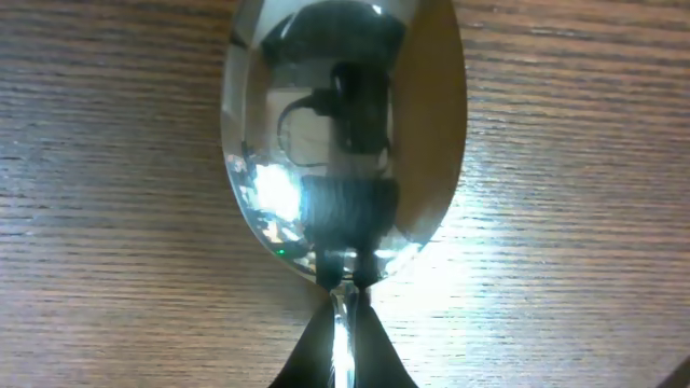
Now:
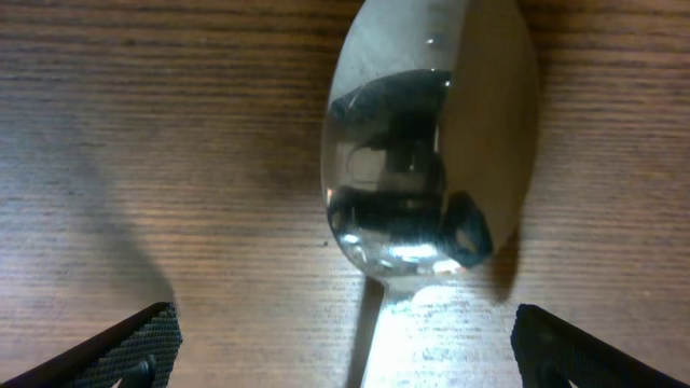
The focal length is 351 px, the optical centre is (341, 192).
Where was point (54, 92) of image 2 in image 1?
[614, 111]
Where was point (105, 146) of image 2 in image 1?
[621, 164]
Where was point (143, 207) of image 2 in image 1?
[612, 223]
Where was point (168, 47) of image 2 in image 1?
out of view
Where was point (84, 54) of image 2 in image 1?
[671, 75]
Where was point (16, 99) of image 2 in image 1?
[573, 117]
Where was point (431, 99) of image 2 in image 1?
moved
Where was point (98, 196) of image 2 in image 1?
[577, 212]
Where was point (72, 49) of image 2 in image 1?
[665, 69]
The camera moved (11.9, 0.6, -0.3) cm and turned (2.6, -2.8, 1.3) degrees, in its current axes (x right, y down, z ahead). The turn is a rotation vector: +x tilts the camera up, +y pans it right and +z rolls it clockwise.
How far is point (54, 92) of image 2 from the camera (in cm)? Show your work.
Match in image 1: (614, 111)
Lens distortion: small
Corrected for the turn = (614, 111) rotated by (-2.6, 2.8, -1.3) degrees = (638, 118)
Shift in x = 638 − 54 = 584 px
Pixels from centre = 638 − 341 = 297 px
Depth = (focal length × move right − pixels from centre × move ahead) / shift = (351 × 11.9 − 297 × (-0.3)) / 584 = (4176.9 − (-89.1)) / 584 = 4266 / 584 = 7.3 cm
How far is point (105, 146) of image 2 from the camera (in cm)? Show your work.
Match in image 1: (621, 164)
Lens distortion: small
Corrected for the turn = (621, 164) rotated by (-2.6, 2.8, -1.3) degrees = (649, 172)
Shift in x = 649 − 105 = 544 px
Pixels from centre = 649 − 341 = 308 px
Depth = (focal length × move right − pixels from centre × move ahead) / shift = (351 × 11.9 − 308 × (-0.3)) / 544 = (4176.9 − (-92.4)) / 544 = 4269.3 / 544 = 7.8 cm
